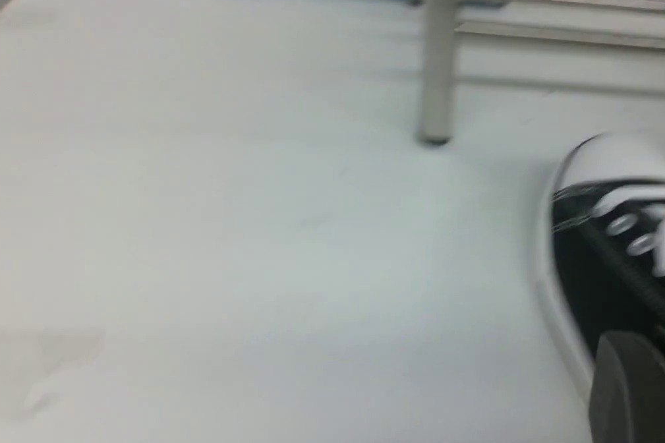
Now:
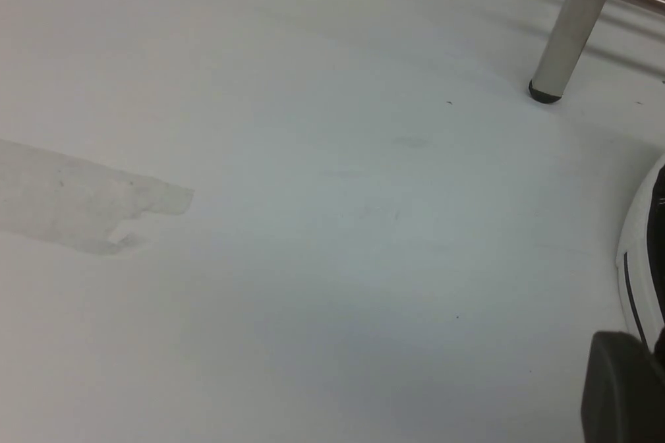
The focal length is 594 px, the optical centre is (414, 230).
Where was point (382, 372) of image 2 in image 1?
out of view
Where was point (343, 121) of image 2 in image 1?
[242, 217]
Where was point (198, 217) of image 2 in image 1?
[110, 361]
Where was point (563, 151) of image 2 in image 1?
[464, 190]
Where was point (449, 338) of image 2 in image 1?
[383, 418]
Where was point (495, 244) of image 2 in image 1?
[413, 306]
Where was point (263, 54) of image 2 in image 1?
[150, 167]
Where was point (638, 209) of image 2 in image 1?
[540, 236]
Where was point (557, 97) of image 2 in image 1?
[447, 138]
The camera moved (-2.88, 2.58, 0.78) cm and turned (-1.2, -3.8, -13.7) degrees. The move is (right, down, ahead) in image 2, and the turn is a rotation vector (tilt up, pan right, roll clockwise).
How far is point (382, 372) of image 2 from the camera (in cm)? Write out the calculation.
In image 1: out of view, so can't triangulate
Depth by eye ≈ 22.8 cm
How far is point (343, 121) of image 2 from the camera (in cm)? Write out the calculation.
In image 1: (242, 217)
Lens distortion: small
With the camera's turn undone = (242, 217) rotated by (1.2, 3.8, 13.7) degrees = (293, 170)
Disparity in x = 293 - 343 = -50 px
Pixels from centre = 293 - 414 = -121 px
Depth = (focal length · move right - pixels from centre · move ahead) / disparity = (594 · (-2.88) - (-121) · 0.78) / (-50) = (-1710.72 - (-94.38)) / (-50) = -1616.34 / (-50) = 32.3 cm
